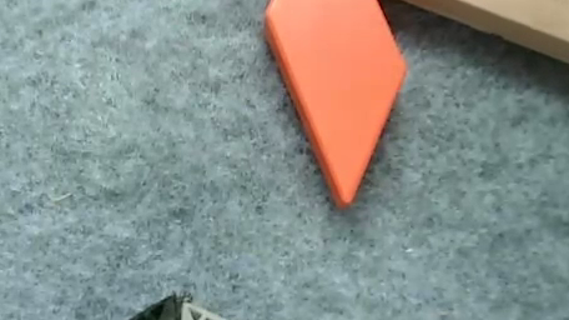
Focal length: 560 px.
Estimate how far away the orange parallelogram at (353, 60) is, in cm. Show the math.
Real span ≈ 2.7 cm
Endpoints: (283, 77), (400, 49)
Apparent span = sqrt((400 - 283)^2 + (77 - 49)^2) = 120 px
Depth = focal length * real span / apparent span = 560 * 2.7 / 120 = 12.6 cm
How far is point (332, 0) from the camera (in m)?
0.129
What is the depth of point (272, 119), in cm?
13.6
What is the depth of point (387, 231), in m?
0.133
